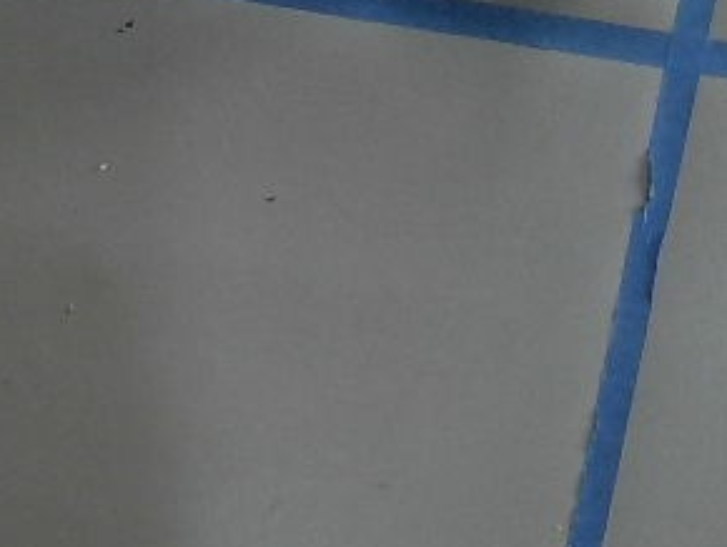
Q1. For this image, determine the depth of point (18, 244). Report lengths in cm.
A1. ~33.3 cm

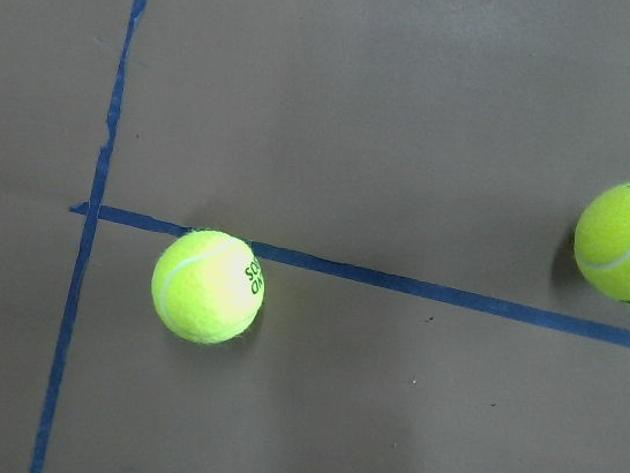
Q2. For this image, determine the depth of point (201, 299). Report lengths in cm.
A2. ~29.9 cm

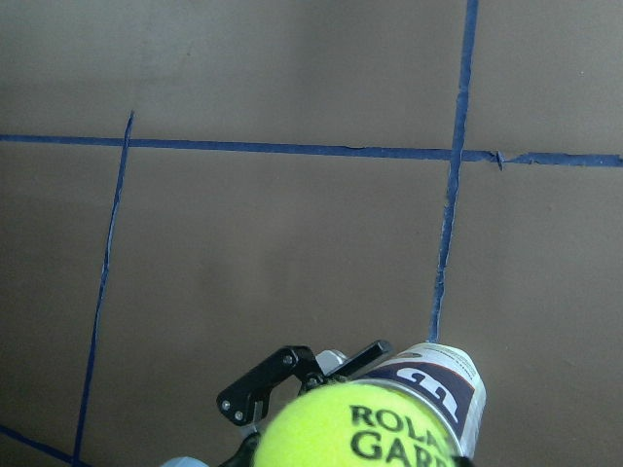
Q3. For this image, determine the depth of point (574, 412). Report lengths in cm.
A3. ~35.2 cm

